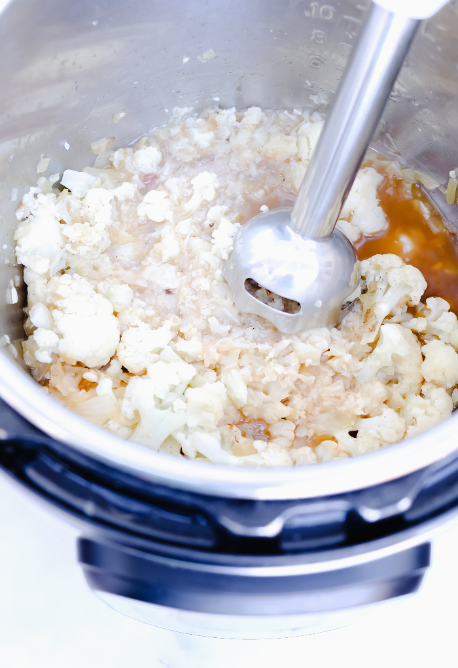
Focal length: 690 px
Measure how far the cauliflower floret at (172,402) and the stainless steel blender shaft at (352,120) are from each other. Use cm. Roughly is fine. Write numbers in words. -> Sixteen centimetres
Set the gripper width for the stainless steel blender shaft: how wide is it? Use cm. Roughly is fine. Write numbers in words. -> Two centimetres
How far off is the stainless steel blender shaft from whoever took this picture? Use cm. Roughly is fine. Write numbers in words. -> Thirty-one centimetres
